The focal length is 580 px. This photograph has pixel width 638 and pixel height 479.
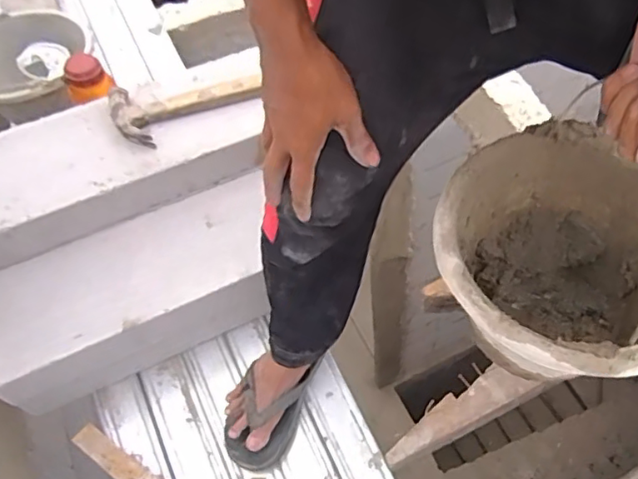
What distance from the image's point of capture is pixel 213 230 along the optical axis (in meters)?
1.046

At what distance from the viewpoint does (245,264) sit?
3.236 feet

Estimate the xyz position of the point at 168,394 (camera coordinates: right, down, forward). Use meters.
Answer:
(-0.262, 0.276, 1.042)

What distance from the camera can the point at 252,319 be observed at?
1096 millimetres

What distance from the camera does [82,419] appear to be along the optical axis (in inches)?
53.96

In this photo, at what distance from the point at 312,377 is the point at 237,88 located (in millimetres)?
523

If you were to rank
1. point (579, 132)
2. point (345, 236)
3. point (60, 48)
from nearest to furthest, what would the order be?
point (579, 132) → point (345, 236) → point (60, 48)

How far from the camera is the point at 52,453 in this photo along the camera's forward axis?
50.11 inches

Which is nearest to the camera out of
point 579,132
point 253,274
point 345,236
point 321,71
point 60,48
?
point 321,71

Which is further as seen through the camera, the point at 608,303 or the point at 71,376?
the point at 71,376

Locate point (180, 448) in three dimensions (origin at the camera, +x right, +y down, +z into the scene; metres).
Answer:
(-0.229, 0.351, 0.974)

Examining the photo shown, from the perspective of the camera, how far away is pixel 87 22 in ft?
5.329

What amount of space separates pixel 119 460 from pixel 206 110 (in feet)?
1.980

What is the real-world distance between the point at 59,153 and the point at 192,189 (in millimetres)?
215

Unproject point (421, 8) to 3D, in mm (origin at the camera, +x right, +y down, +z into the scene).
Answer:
(96, -208, 546)

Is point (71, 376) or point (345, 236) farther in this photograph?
point (71, 376)

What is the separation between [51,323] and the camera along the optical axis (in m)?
0.960

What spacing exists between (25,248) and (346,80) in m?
0.721

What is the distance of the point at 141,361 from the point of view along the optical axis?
104.5cm

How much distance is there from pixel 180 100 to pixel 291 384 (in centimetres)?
51.9

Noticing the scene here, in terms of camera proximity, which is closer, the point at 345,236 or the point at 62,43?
the point at 345,236

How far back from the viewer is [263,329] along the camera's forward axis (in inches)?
42.98

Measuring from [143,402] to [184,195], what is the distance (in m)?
0.371
